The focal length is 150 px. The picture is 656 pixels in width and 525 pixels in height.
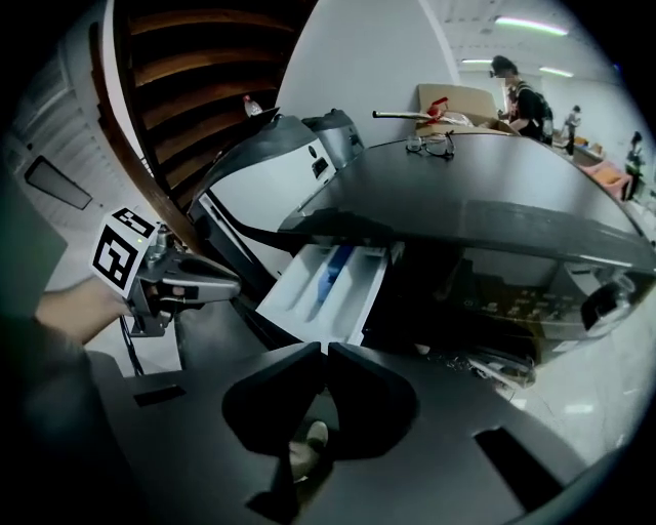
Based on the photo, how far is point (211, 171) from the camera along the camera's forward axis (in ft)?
1.414

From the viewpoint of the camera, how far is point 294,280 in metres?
0.251

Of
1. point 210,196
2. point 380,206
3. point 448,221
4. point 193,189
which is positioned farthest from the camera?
point 193,189

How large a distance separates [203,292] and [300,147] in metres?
0.545

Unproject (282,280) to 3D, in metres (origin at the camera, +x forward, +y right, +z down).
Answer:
(0.247, -0.069, 0.026)

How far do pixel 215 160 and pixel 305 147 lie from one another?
0.378 meters

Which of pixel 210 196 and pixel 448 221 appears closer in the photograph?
pixel 448 221

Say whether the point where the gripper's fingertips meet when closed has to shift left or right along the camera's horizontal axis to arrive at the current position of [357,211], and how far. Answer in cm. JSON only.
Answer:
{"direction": "right", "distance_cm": 5.0}

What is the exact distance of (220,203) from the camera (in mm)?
471

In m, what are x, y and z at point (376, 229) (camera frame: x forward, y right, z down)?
(0.152, 0.054, -0.037)

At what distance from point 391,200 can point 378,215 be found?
0.119 feet

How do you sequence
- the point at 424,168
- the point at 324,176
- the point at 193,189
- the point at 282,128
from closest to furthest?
the point at 424,168, the point at 282,128, the point at 324,176, the point at 193,189

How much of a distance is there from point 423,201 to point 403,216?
3.7 cm

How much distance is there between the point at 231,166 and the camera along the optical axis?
38.5 cm

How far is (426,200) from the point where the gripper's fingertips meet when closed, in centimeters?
18.3

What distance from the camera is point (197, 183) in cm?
115.5

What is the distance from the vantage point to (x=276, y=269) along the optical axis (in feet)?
2.231

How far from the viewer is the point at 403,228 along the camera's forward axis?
0.136 m

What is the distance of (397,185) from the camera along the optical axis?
203 mm

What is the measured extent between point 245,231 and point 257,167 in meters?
0.247

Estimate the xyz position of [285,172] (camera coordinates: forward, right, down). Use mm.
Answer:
(431, -121, -287)

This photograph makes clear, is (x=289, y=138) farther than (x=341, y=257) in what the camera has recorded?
Yes

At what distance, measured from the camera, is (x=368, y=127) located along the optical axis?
1.068 meters

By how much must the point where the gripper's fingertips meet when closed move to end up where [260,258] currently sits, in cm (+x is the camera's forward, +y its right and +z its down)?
(54.8, -27.5, -7.9)

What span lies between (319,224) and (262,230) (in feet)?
1.268
